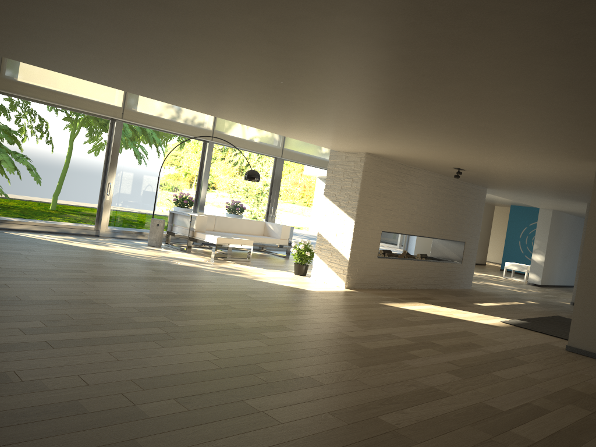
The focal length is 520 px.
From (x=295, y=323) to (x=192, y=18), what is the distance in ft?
9.15

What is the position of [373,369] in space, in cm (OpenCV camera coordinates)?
(52, 106, 357)

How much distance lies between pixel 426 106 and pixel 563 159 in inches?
90.2

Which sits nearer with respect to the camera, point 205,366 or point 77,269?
point 205,366

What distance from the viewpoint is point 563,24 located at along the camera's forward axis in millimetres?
2154

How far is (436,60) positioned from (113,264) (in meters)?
4.85

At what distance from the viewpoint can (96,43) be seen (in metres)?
3.62

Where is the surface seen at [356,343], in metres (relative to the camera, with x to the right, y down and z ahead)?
(0.48, 1.04, 4.26)

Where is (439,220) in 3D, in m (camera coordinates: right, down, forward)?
(2.41, 0.07, 8.82)

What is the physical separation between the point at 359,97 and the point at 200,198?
670 cm

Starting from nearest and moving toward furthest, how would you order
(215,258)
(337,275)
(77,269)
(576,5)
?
(576,5) < (77,269) < (337,275) < (215,258)

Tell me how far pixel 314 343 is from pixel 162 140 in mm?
6693

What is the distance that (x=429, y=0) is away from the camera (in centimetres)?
213

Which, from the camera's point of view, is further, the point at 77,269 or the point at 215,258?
the point at 215,258

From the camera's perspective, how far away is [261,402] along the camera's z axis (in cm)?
268

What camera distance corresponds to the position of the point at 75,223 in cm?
884

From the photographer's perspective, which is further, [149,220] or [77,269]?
[149,220]

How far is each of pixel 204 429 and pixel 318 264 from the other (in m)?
5.50

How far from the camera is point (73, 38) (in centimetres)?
356

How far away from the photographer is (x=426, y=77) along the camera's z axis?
3.21 m

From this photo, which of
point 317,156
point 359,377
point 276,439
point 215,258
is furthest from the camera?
point 317,156

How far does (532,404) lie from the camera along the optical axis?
3.34 metres

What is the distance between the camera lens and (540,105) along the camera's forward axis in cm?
346
